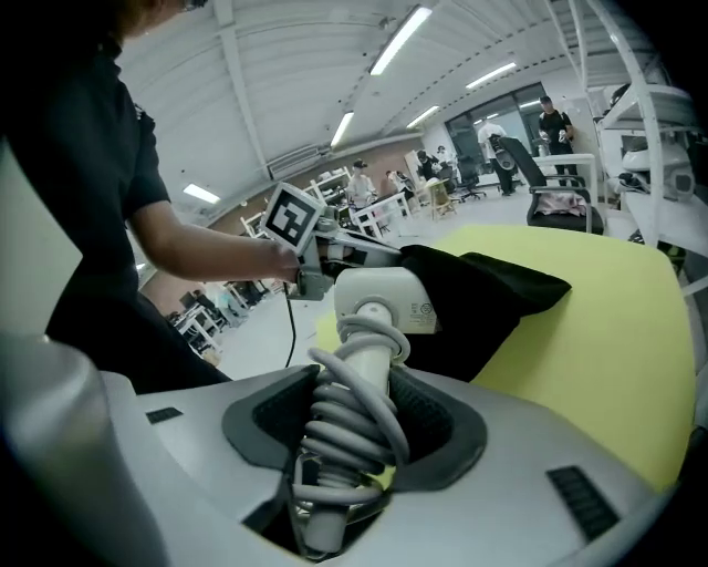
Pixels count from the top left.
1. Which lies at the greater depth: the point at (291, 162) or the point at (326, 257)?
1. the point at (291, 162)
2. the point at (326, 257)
1.
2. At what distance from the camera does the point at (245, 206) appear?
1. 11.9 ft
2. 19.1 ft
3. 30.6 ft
1.
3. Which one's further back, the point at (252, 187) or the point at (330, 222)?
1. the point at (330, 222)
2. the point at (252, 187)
2.
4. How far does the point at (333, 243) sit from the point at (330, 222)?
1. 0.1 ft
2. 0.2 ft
1.
